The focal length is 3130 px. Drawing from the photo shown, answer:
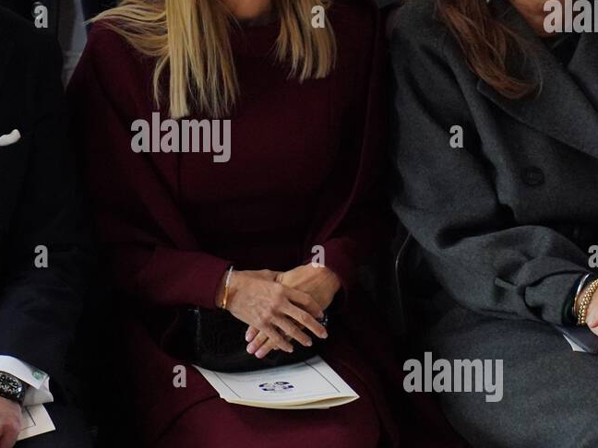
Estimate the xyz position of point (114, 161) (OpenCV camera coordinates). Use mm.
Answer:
(-373, -126, 6333)

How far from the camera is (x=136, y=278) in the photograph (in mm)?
6264

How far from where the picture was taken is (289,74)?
639 cm

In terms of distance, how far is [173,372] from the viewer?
6125 millimetres

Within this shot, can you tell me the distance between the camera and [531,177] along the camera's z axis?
6256 mm

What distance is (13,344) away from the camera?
18.9 feet

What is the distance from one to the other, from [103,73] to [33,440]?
98cm

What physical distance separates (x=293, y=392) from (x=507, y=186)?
25.8 inches

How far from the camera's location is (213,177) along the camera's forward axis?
6341 millimetres

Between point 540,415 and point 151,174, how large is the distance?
0.96m

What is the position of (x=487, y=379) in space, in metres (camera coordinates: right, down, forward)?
(0.37, 0.30, 6.15)

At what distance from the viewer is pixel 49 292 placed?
19.6 ft

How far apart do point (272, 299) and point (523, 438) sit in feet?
1.81

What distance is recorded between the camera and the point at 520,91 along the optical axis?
6.22m

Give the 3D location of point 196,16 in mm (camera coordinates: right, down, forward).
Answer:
(-207, -420, 6300)

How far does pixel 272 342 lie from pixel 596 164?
77 centimetres

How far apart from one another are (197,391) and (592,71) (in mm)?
1025

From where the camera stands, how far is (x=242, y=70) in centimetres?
638
